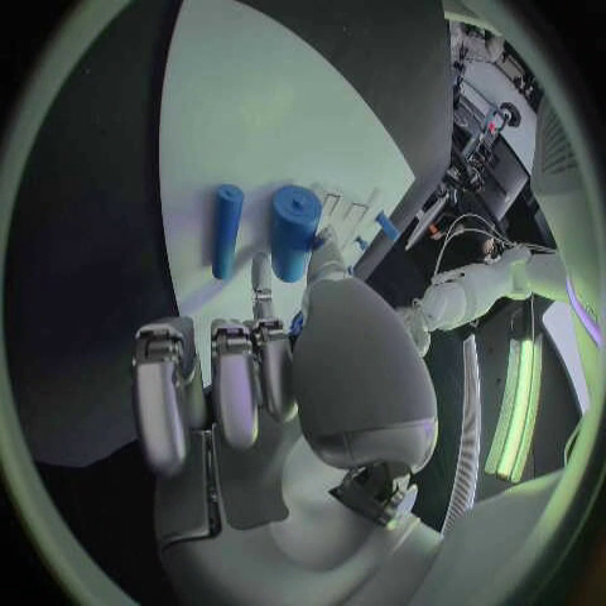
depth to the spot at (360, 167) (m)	0.145
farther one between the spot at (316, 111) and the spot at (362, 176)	spot at (362, 176)
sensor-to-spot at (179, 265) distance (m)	0.095
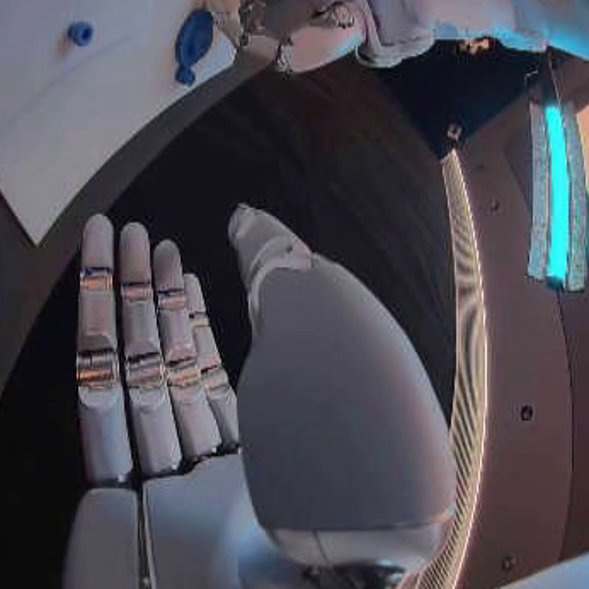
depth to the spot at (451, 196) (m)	2.300
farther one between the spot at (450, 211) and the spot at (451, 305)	spot at (450, 211)
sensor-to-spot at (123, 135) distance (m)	0.192
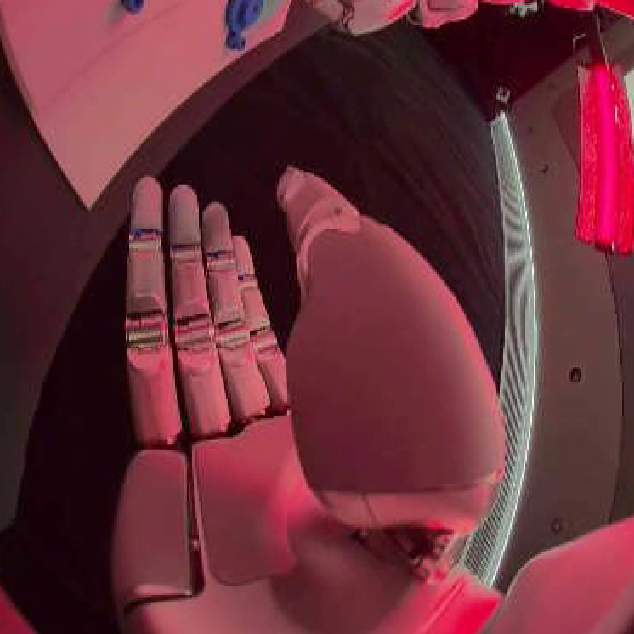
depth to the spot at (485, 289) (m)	1.281
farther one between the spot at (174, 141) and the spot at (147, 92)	spot at (174, 141)
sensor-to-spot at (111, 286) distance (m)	0.216
